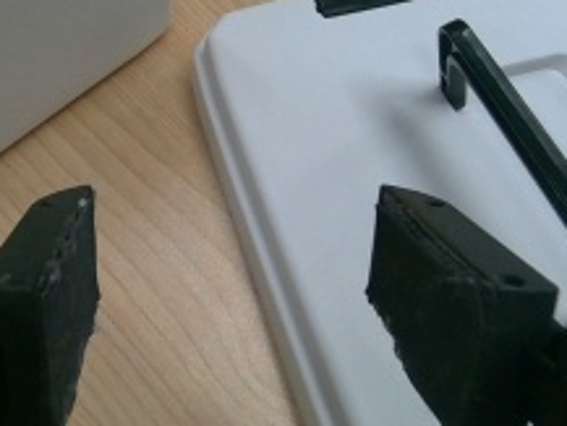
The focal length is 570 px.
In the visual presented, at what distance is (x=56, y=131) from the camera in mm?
228

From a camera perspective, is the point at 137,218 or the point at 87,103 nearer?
the point at 137,218

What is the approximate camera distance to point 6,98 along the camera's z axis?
0.195 meters

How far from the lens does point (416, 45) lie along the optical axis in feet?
0.781

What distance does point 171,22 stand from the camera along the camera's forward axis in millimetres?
264

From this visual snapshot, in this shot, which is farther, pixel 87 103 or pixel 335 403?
pixel 87 103

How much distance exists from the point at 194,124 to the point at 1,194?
0.279 feet

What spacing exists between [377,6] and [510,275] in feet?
0.633

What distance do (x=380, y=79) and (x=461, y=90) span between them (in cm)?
2.9

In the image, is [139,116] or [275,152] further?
[139,116]

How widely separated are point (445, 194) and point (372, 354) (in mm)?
64

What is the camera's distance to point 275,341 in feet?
0.654

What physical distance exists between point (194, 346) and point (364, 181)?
0.082 meters

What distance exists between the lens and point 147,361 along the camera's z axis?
192 millimetres

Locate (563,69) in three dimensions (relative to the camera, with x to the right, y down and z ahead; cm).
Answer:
(11.0, -5.8, 24.8)

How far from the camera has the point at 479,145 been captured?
0.218 m

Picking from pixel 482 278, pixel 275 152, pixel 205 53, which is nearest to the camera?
pixel 482 278

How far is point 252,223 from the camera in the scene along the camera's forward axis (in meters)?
0.202

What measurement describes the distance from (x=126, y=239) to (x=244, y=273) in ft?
0.153

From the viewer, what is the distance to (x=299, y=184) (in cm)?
20.0

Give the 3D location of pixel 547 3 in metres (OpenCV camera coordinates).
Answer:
(0.110, -0.089, 0.259)

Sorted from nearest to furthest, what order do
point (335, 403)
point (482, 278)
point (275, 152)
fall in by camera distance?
1. point (482, 278)
2. point (335, 403)
3. point (275, 152)

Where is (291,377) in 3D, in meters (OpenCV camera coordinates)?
(0.002, 0.054, 0.190)
